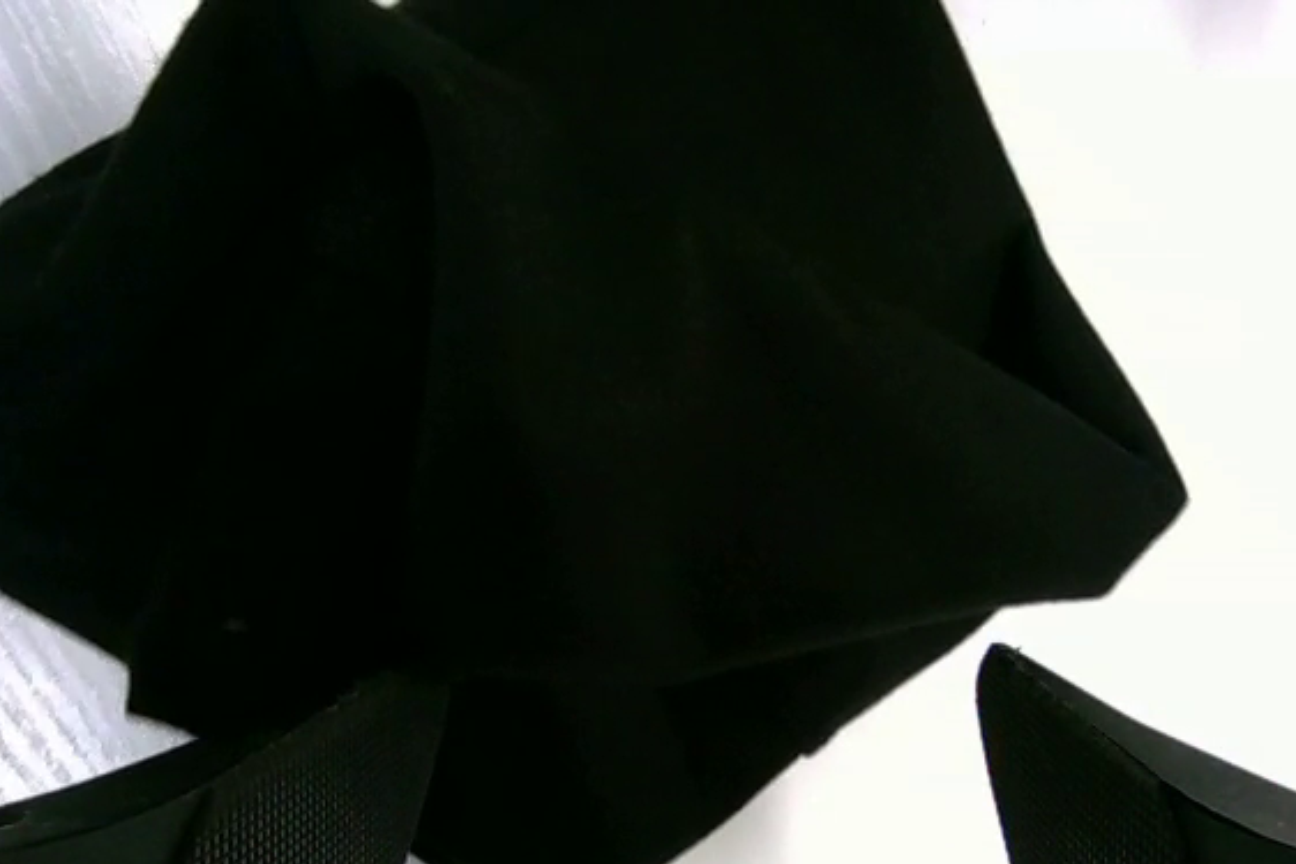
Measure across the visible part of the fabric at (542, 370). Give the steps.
True span ~ 18.2 cm
Edges: (113, 653), (974, 86)
Span in pixels = sqrt((974 - 113)**2 + (653 - 86)**2) = 1031 px
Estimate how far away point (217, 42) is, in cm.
9.6
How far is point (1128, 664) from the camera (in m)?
0.29
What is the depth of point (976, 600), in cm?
14.7
